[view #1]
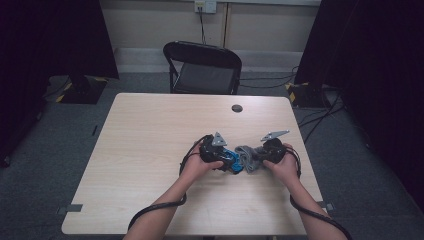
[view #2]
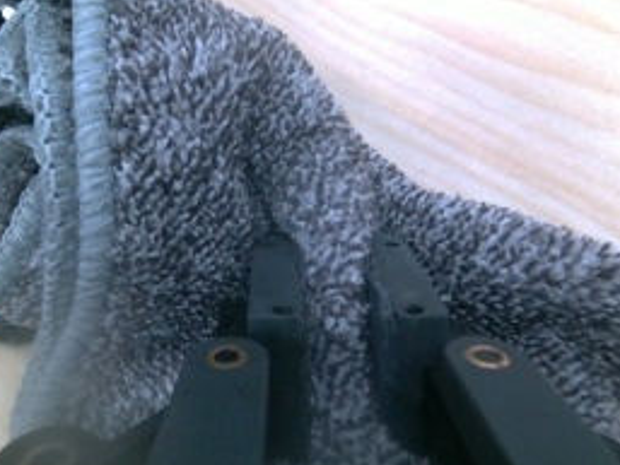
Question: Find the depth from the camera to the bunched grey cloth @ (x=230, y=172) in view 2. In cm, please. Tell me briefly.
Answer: Approximately 9 cm.

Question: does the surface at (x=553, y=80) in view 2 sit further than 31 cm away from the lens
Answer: no

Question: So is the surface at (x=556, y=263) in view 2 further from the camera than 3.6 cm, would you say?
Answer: yes

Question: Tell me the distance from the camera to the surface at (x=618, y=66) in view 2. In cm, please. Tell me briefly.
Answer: Close to 15 cm.

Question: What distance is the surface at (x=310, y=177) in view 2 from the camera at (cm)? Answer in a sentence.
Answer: I'd say 9 cm.

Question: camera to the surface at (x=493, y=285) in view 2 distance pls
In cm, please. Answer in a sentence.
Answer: Its depth is about 9 cm.

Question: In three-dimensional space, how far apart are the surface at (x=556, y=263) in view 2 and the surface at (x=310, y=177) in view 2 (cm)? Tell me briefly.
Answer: Around 4 cm, point to point.

